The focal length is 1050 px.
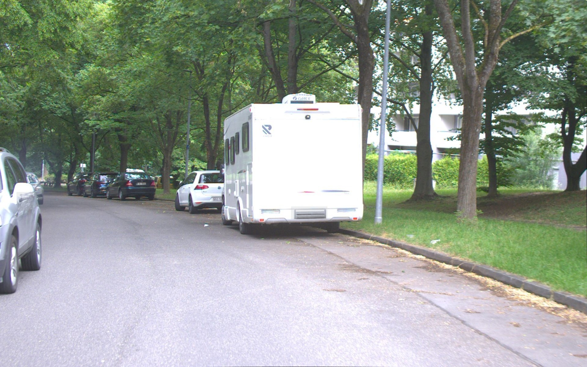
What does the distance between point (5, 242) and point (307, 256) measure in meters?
6.59

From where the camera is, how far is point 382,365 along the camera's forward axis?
321 inches

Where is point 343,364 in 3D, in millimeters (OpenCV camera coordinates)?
(404, 1417, 8101)

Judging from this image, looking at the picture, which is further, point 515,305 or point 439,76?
point 439,76

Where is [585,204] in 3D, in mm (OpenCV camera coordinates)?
(9261, 781, 33011)

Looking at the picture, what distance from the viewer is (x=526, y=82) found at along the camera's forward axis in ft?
101

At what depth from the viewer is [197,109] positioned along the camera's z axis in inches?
2048

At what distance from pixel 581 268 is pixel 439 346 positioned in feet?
15.6

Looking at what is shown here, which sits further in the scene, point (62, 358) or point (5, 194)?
point (5, 194)

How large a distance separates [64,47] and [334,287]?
30039 mm

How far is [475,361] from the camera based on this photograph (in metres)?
8.27

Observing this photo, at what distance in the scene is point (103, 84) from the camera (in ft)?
175

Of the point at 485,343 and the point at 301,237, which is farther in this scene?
the point at 301,237

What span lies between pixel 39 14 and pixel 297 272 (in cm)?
2210

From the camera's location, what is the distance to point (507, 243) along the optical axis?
17.0m

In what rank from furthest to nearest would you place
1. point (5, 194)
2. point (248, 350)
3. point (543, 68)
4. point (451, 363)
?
point (543, 68) → point (5, 194) → point (248, 350) → point (451, 363)

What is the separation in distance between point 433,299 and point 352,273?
3037 millimetres

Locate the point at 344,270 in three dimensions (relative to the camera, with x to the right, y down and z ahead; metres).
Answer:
(0.78, 1.32, 15.44)

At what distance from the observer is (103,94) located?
53464 mm

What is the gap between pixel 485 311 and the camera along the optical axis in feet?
36.2

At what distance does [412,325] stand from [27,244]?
5206mm

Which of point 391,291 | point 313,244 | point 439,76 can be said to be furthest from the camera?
point 439,76

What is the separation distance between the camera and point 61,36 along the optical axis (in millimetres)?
36616
